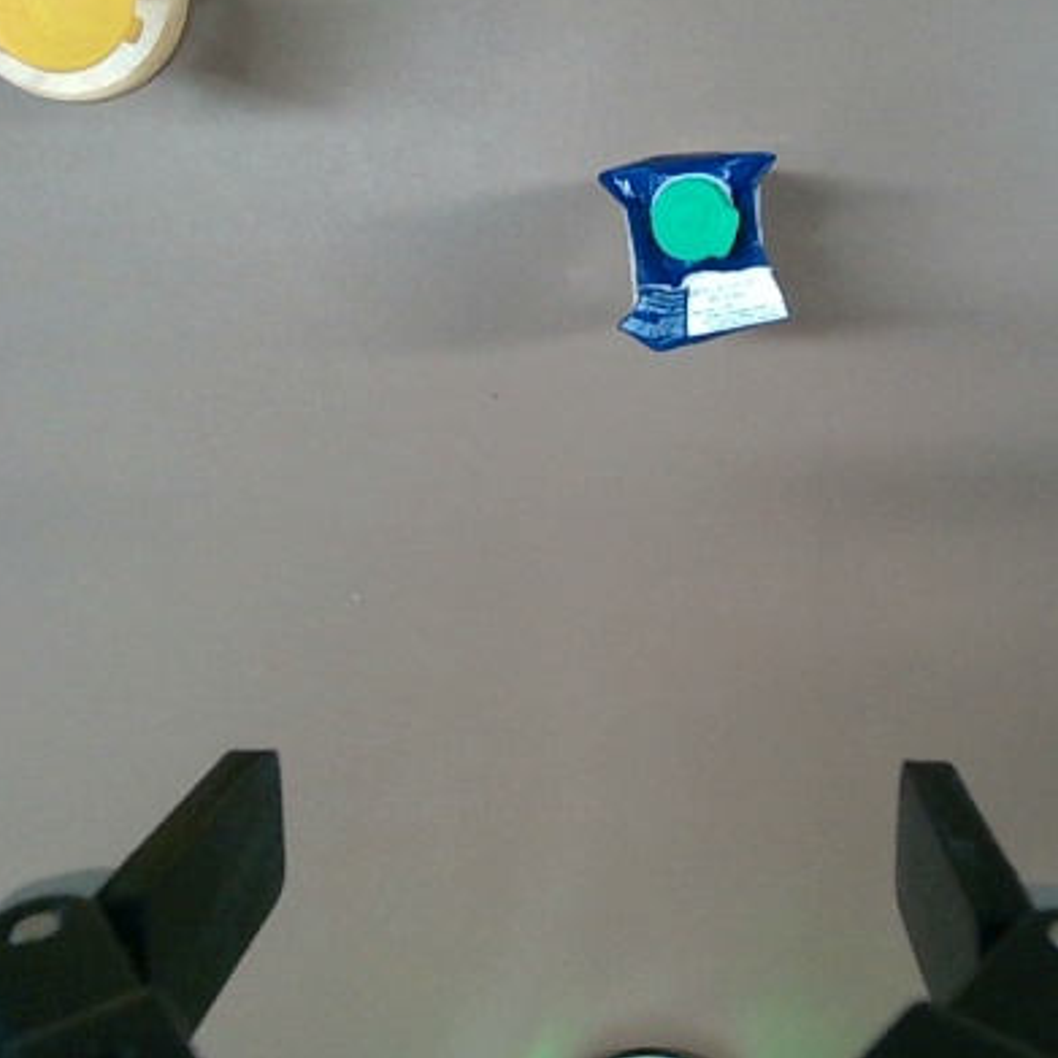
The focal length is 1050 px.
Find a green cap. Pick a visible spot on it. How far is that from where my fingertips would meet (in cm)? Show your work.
Where the fingertips would meet: pixel (592, 819), depth ≈ 16.4 cm
Green cap: pixel (694, 220), depth ≈ 39.3 cm
Ahead = object depth - fingertip depth = 39.3 - 16.4 = 22.9 cm
Right of the fingertips ≈ 2.4 cm
Down from the fingertips ≈ -13.8 cm
Total distance = √(ahead² + right² + down²) = √(22.9² + 2.4² + (-13.8)²) = 26.8 cm
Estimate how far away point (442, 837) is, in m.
0.677
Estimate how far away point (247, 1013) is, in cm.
70.8
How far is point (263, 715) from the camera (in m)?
0.663
